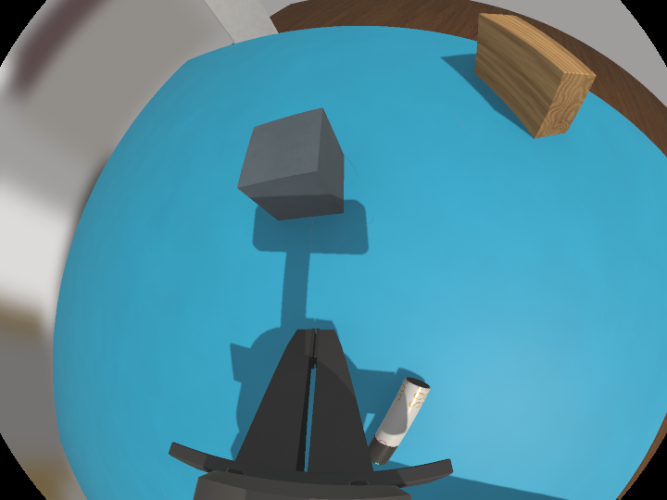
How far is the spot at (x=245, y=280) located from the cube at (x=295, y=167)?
0.086 m
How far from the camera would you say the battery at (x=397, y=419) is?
0.090 m
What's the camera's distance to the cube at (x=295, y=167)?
0.108 m
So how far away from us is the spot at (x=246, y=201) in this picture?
0.174 m
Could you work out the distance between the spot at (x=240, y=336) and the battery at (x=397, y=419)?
0.109 m
